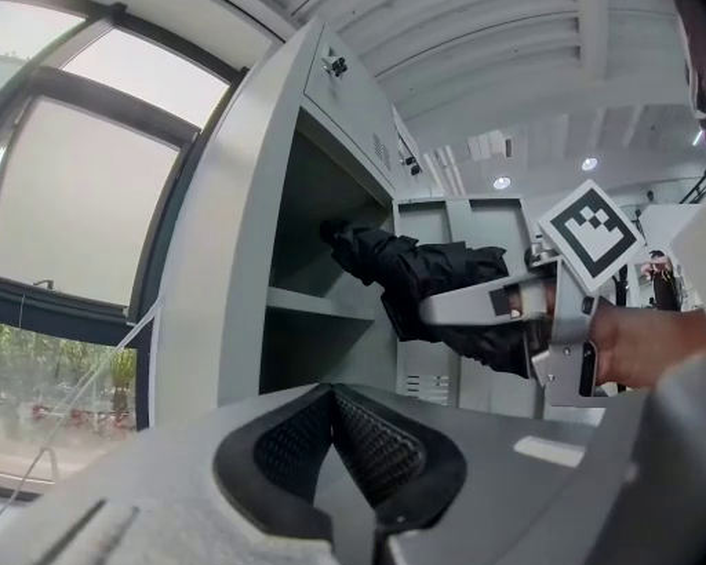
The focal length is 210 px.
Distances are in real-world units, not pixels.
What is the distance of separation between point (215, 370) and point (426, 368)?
0.30 metres

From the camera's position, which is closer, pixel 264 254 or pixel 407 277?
pixel 264 254

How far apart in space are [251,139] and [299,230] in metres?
0.37

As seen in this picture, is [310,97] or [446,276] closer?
[446,276]

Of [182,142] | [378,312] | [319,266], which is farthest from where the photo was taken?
[182,142]

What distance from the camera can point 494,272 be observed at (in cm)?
16.9

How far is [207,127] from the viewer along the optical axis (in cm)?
68.8

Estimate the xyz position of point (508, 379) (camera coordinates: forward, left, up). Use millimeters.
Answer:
(277, -249, -152)

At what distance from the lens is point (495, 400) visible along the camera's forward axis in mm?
272

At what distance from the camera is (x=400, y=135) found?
536 mm

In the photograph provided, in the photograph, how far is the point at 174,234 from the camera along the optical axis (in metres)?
0.59

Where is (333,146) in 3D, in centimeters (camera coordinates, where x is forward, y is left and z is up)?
(26.2, 2.5, 19.2)

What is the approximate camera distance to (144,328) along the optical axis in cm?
47.5

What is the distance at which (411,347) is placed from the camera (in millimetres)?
332

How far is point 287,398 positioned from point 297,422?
0.01 metres

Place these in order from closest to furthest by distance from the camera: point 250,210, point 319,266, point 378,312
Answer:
point 250,210
point 378,312
point 319,266

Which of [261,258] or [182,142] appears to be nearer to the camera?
[261,258]

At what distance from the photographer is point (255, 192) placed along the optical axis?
0.14 meters

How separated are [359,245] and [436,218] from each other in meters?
0.22

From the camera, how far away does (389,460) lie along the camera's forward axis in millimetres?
64

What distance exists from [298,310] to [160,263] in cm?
69.0

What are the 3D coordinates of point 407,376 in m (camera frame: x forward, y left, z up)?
(0.322, -0.091, -0.154)

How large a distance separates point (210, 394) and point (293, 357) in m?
0.40
